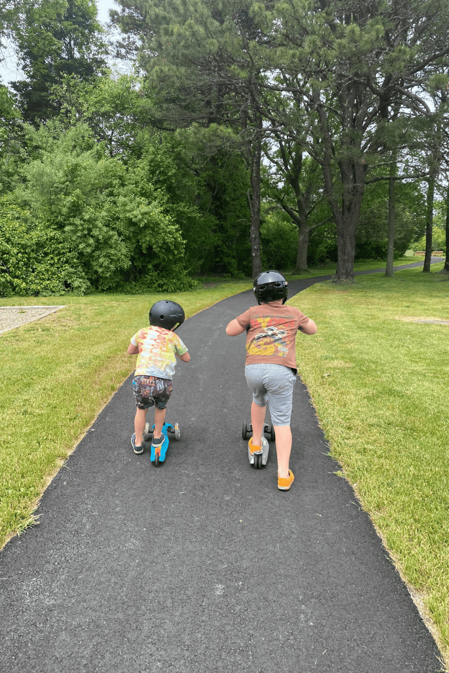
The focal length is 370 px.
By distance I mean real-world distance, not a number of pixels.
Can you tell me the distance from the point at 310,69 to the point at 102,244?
10517 mm

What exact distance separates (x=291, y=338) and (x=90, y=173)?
1623 centimetres

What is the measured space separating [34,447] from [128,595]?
83.3 inches

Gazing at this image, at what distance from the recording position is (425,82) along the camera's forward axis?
1448 centimetres

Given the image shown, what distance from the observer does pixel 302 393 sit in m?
5.40

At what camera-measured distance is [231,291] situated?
19.1 metres

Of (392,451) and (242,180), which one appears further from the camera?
(242,180)

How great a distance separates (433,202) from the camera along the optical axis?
84.5 ft

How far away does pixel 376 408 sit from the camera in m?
4.68

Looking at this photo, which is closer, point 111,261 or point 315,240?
point 111,261

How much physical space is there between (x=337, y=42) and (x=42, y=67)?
25.2 m

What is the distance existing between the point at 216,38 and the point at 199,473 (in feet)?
52.8

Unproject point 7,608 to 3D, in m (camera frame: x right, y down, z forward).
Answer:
(-1.18, 1.48, 2.02)

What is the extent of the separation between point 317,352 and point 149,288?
12311mm

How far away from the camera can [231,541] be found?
2.52 meters

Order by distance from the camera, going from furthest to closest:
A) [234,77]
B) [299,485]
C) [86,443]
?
[234,77]
[86,443]
[299,485]

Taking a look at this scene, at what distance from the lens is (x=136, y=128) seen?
21375 mm

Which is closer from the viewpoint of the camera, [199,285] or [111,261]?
[111,261]

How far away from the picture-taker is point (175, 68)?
47.4ft

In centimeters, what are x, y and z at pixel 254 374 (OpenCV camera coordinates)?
(25, 32, 312)

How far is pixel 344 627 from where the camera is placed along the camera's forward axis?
1.91 meters

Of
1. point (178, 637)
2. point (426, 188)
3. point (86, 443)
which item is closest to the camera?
point (178, 637)

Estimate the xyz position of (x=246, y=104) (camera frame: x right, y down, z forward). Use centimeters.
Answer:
(96, -1033, 1656)
